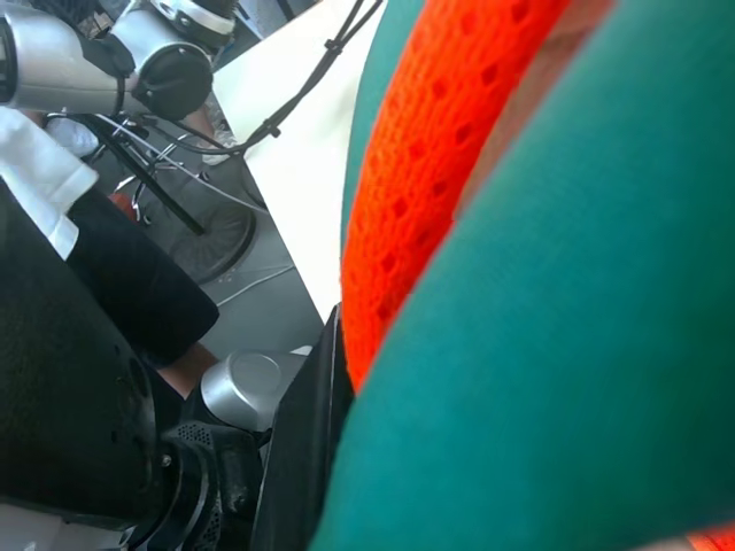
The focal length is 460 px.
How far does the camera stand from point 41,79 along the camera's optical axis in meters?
0.317

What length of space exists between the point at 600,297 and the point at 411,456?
0.101 feet

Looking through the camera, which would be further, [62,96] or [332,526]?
[62,96]

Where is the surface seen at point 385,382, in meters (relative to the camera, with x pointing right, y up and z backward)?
(0.003, -0.015, -0.063)

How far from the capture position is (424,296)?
0.203 feet

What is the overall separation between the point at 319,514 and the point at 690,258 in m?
0.055

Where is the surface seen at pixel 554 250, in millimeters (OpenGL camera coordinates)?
(23, 3, -53)

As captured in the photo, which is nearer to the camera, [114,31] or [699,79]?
[699,79]

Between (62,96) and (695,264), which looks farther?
(62,96)

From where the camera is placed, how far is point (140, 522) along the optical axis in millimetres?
266

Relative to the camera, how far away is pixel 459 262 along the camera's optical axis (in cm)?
5.9

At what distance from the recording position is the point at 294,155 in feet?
1.557

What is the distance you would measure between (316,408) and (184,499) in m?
0.291

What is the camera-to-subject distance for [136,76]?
0.351 meters

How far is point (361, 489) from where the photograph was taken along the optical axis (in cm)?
6.0

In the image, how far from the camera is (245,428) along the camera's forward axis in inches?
16.14

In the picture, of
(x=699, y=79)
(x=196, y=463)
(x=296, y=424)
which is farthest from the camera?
(x=196, y=463)

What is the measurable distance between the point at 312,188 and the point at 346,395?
1.240ft

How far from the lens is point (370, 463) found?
61 mm

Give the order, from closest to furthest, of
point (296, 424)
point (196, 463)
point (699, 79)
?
point (699, 79), point (296, 424), point (196, 463)

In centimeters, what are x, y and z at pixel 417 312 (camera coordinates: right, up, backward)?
(0.8, -0.5, -6.2)

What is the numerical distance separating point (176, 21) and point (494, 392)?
401 millimetres
